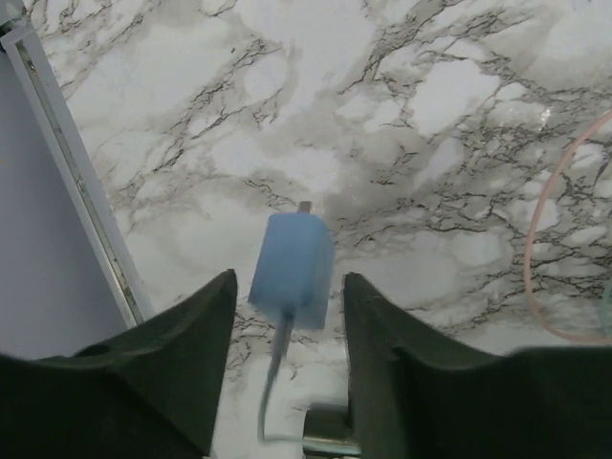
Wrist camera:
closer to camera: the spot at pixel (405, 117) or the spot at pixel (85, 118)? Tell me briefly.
The spot at pixel (405, 117) is in front.

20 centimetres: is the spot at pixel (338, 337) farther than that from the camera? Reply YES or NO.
YES.

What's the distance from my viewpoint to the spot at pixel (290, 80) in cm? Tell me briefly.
Maybe 26.2 centimetres.

